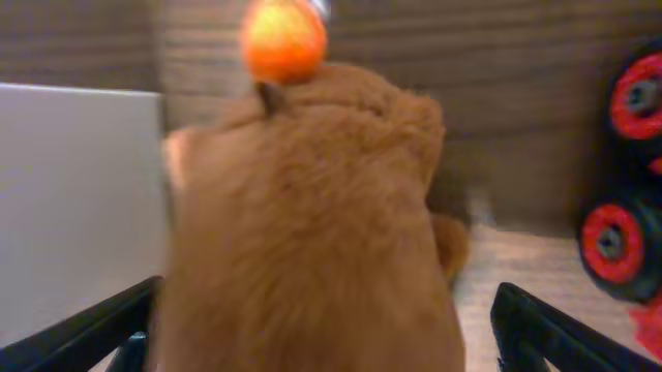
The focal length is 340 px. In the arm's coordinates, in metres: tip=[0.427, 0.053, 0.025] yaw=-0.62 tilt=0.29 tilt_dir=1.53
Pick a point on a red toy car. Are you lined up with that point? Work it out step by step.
Red toy car: at (626, 207)
Where the gripper would land: (342, 258)
Error right in the image ≈ 0.081 m
Error up in the image ≈ 0.029 m
Image right, in the arm's axes = (cos(yaw), sin(yaw)) = (cos(-0.62), sin(-0.62)) = (0.814, -0.581)
Image up, in the arm's axes = (-sin(yaw), cos(yaw)) = (0.581, 0.814)
Move = error right × image right + error up × image up = 0.081 × (0.814, -0.581) + 0.029 × (0.581, 0.814) = (0.083, -0.023) m
Goal = tip + move = (0.427, 0.053) + (0.083, -0.023) = (0.510, 0.030) m
Distance to move = √(0.083² + (-0.023)²) = 0.086 m
Lined up (within 0.02 m)? 0.086 ≥ 0.02, so no
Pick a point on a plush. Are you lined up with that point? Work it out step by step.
Plush: at (309, 238)
Where the gripper would land: (342, 258)
Error right in the image ≈ -0.004 m
Error up in the image ≈ 0.023 m
Image right, in the arm's axes = (cos(yaw), sin(yaw)) = (cos(-0.62), sin(-0.62)) = (0.814, -0.581)
Image up, in the arm's axes = (-sin(yaw), cos(yaw)) = (0.581, 0.814)
Move = error right × image right + error up × image up = -0.004 × (0.814, -0.581) + 0.023 × (0.581, 0.814) = (0.010, 0.021) m
Goal = tip + move = (0.427, 0.053) + (0.010, 0.021) = (0.437, 0.074) m
Distance to move = √(0.010² + 0.021²) = 0.023 m
Lined up (within 0.02 m)? 0.023 ≥ 0.02, so no
